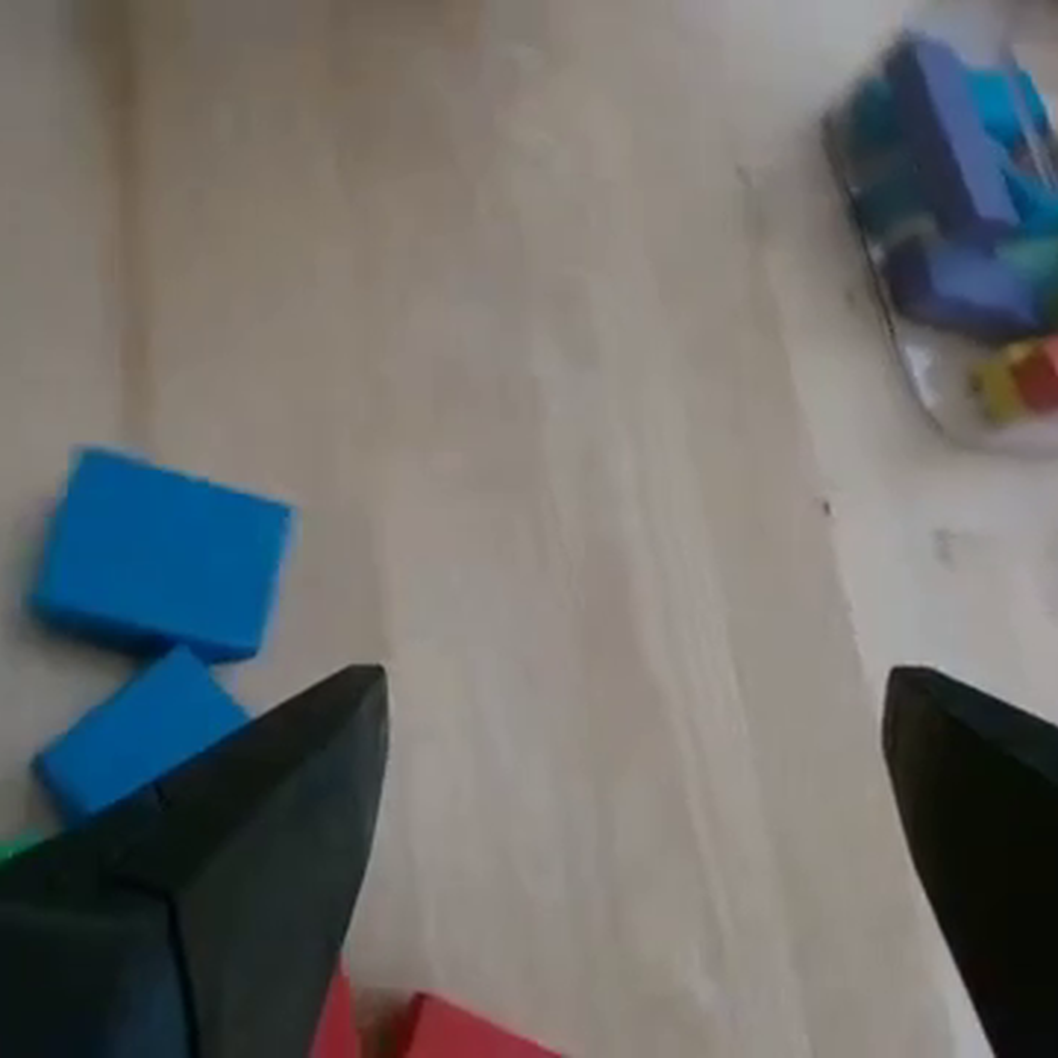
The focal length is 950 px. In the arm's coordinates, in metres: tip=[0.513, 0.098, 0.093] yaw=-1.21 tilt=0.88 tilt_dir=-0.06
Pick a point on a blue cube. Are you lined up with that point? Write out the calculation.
Blue cube: at (163, 559)
Spot straight below the gripper: (388, 804)
Error right in the image ≈ -0.050 m
Error up in the image ≈ 0.034 m
Image right, in the arm's axes = (cos(yaw), sin(yaw)) = (cos(-1.21), sin(-1.21)) = (0.353, -0.936)
Image up, in the arm's axes = (-sin(yaw), cos(yaw)) = (0.936, 0.353)
Move = error right × image right + error up × image up = -0.050 × (0.353, -0.936) + 0.034 × (0.936, 0.353) = (0.014, 0.059) m
New position = tip + move = (0.513, 0.098) + (0.014, 0.059) = (0.527, 0.157) m
Length of the move = √(0.014² + 0.059²) = 0.061 m
Lined up (within 0.02 m)? 0.061 ≥ 0.02, so no
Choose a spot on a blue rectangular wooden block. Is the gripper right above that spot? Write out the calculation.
Blue rectangular wooden block: at (953, 148)
Spot straight below the gripper: (388, 804)
Error right in the image ≈ 0.164 m
Error up in the image ≈ 0.213 m
Image right, in the arm's axes = (cos(yaw), sin(yaw)) = (cos(-1.21), sin(-1.21)) = (0.353, -0.936)
Image up, in the arm's axes = (-sin(yaw), cos(yaw)) = (0.936, 0.353)
Move = error right × image right + error up × image up = 0.164 × (0.353, -0.936) + 0.213 × (0.936, 0.353) = (0.257, -0.078) m
New position = tip + move = (0.513, 0.098) + (0.257, -0.078) = (0.770, 0.020) m
Length of the move = √(0.257² + (-0.078)²) = 0.269 m
Lined up (within 0.02 m)? 0.269 ≥ 0.02, so no
